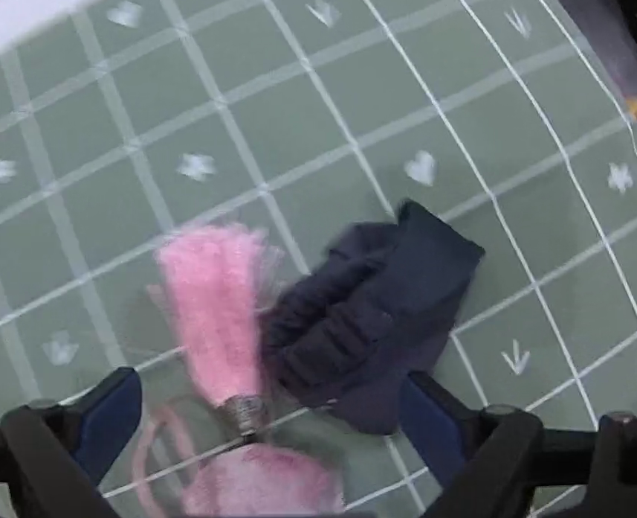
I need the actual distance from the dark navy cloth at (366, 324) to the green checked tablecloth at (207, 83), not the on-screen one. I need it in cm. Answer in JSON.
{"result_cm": 14.0}
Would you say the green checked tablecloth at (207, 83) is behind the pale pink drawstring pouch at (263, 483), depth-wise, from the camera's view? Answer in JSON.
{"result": true}
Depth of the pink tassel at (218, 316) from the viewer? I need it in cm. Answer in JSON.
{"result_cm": 23.8}
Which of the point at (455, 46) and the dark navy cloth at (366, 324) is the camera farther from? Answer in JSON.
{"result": "point at (455, 46)"}
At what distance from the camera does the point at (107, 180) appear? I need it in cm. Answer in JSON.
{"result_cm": 24.9}
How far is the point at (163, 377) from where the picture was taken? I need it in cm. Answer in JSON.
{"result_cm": 23.6}
